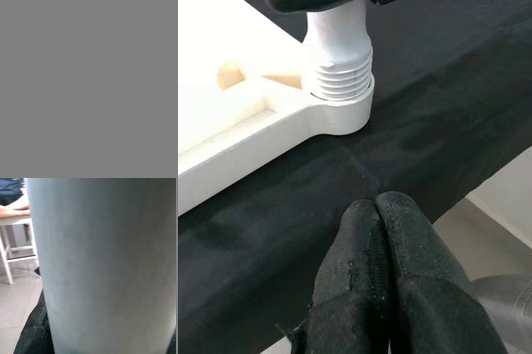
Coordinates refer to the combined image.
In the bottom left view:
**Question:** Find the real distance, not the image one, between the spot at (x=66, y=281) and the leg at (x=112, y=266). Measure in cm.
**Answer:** 1.7 cm

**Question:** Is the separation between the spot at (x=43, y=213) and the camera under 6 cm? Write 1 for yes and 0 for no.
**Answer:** 1

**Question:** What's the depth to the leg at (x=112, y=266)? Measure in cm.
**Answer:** 4.7 cm

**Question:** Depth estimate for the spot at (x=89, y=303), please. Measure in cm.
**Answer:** 5.3 cm

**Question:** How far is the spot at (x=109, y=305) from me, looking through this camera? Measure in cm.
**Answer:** 5.3 cm

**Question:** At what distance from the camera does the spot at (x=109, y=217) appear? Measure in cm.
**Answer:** 4.2 cm

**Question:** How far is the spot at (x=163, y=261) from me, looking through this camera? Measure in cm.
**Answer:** 4.7 cm

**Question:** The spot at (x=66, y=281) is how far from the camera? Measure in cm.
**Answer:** 5.2 cm

